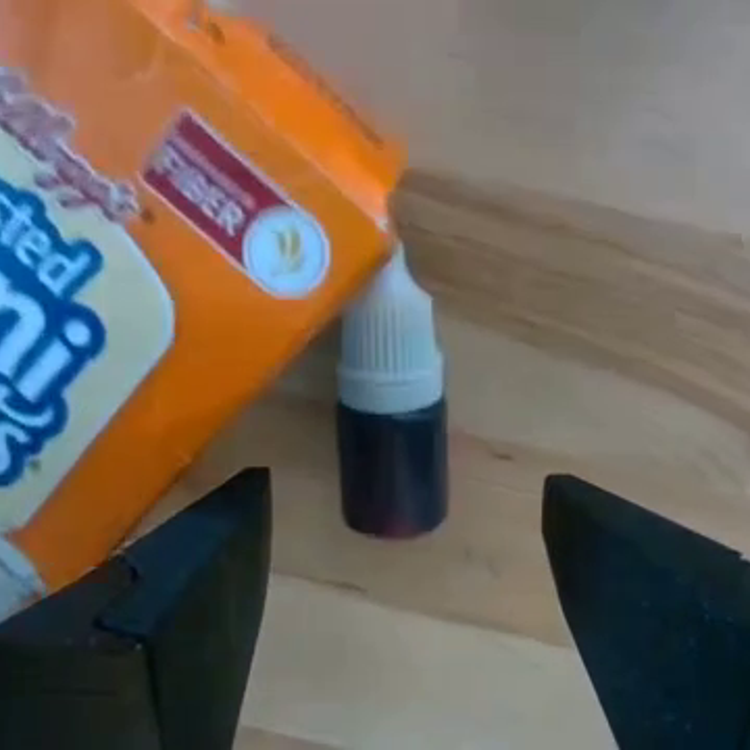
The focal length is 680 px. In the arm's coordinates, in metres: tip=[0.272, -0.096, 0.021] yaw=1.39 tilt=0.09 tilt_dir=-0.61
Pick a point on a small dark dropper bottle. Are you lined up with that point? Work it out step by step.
Small dark dropper bottle: pixel (388, 417)
Spot straight below the gripper: (409, 494)
Offset right in the picture ≈ -0.004 m
Offset up in the picture ≈ 0.013 m
Picture right, in the arm's axes = (cos(yaw), sin(yaw)) = (cos(1.39), sin(1.39)) = (0.180, 0.984)
Picture up, in the arm's axes = (-sin(yaw), cos(yaw)) = (-0.984, 0.180)
Move = offset right × picture right + offset up × picture up = -0.004 × (0.180, 0.984) + 0.013 × (-0.984, 0.180) = (-0.014, -0.002) m
Target = tip + move = (0.272, -0.096) + (-0.014, -0.002) = (0.258, -0.098) m
Length of the move = √((-0.014)² + (-0.002)²) = 0.014 m
Lined up (within 0.02 m)? 0.014 < 0.02, so yes
